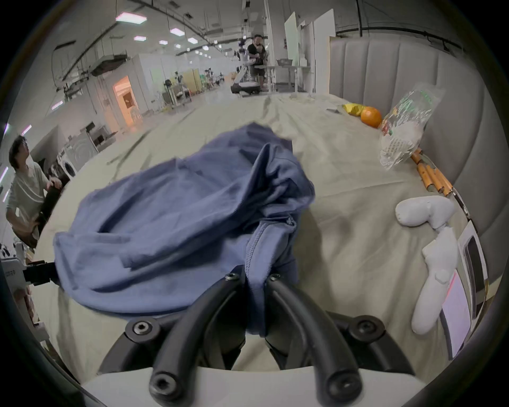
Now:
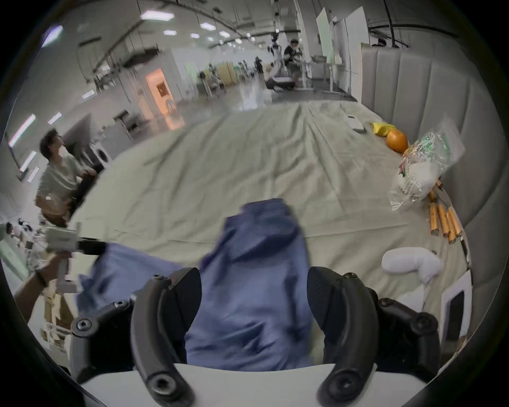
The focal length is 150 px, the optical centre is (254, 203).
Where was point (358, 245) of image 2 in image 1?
[367, 202]
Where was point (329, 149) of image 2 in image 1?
[307, 124]
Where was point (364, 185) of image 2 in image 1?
[351, 149]
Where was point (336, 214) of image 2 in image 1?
[332, 174]
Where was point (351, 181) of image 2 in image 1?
[337, 147]
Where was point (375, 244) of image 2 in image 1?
[382, 200]
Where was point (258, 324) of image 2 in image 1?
moved
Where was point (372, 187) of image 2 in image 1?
[360, 151]
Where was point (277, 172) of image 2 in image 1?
hidden
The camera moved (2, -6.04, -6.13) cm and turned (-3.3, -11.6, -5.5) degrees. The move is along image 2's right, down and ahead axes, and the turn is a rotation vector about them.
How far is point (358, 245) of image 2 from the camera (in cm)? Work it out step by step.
Match in image 1: (367, 202)
Lens distortion: too large to triangulate
Estimated depth ≈ 19.6 cm
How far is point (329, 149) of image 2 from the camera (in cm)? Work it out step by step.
Match in image 1: (307, 124)
Lens distortion: too large to triangulate
Estimated depth ≈ 34.9 cm
